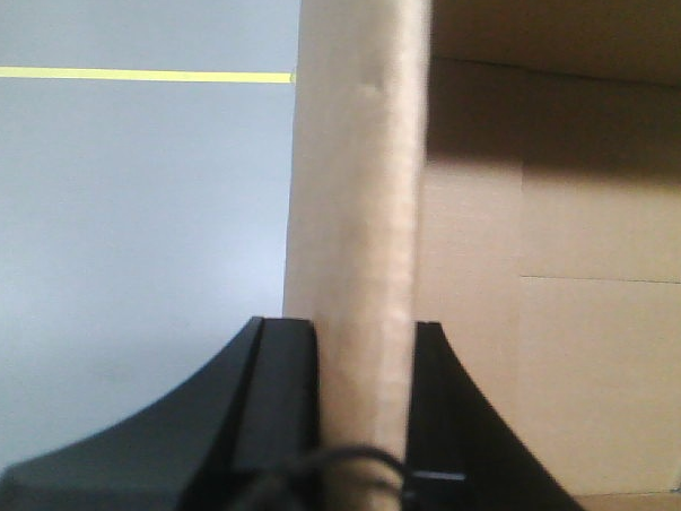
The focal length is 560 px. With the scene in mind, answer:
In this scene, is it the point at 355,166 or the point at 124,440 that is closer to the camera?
the point at 124,440

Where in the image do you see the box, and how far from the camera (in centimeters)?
(359,190), 9.0 centimeters

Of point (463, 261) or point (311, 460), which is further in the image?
point (463, 261)

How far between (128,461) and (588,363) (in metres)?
0.325

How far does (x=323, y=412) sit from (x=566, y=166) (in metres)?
0.297

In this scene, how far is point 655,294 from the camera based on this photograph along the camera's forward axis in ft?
1.165

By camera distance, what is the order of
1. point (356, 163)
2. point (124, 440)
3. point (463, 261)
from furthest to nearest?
point (463, 261) > point (356, 163) > point (124, 440)

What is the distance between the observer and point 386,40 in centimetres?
8.7

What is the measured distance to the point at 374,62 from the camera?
0.296 ft

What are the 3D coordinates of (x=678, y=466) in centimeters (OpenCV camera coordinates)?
(20.7, 12.9, 35.1)

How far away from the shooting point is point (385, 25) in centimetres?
8.8

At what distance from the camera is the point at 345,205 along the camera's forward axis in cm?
9.8

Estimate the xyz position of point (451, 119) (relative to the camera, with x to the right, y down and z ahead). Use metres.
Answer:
(0.067, -0.082, 0.333)

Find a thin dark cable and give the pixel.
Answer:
[357,451]

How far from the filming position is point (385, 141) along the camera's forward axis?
84 millimetres

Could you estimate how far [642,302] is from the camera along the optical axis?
1.146ft

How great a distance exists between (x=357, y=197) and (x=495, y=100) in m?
0.279

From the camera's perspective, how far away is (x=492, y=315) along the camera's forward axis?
0.332 meters

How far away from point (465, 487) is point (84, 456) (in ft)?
0.145
